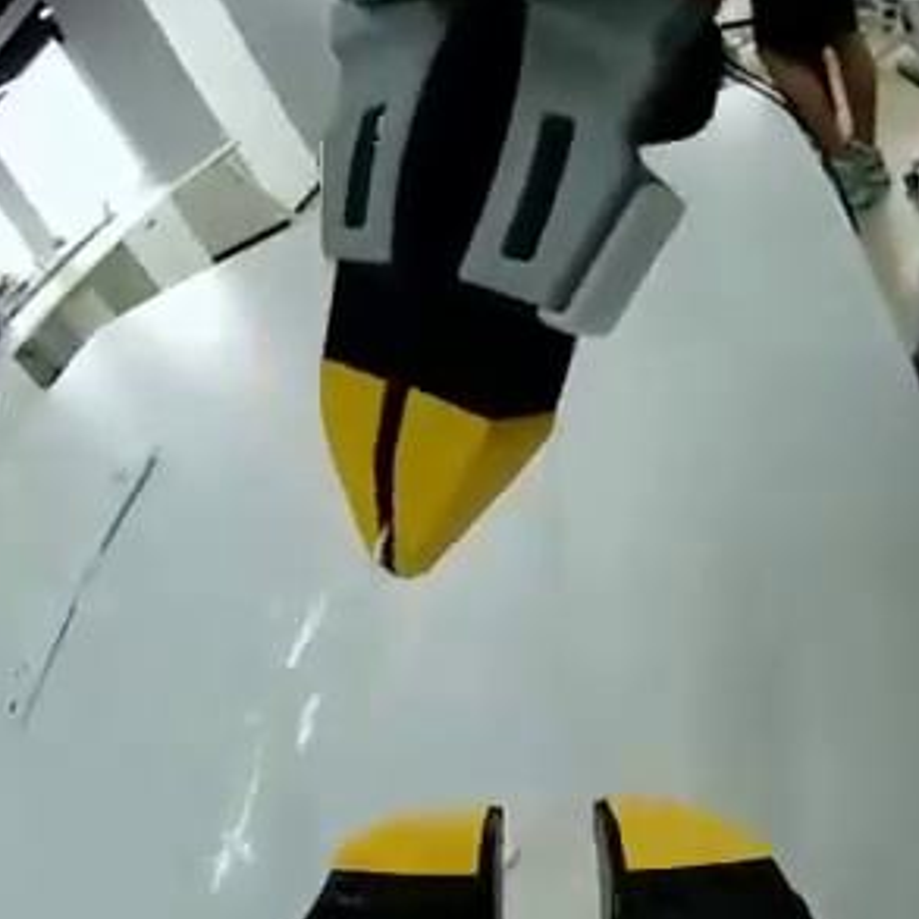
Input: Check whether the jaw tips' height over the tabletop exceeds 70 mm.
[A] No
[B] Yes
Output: [B] Yes
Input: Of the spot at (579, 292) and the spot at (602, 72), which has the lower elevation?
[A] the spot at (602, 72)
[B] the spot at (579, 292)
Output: [B] the spot at (579, 292)
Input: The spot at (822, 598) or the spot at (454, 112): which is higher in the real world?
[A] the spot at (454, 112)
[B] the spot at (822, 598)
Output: [A] the spot at (454, 112)
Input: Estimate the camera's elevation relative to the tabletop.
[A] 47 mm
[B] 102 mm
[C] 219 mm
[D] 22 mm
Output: [C] 219 mm
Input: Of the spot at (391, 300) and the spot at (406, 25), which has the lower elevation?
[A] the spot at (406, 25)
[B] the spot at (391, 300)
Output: [B] the spot at (391, 300)
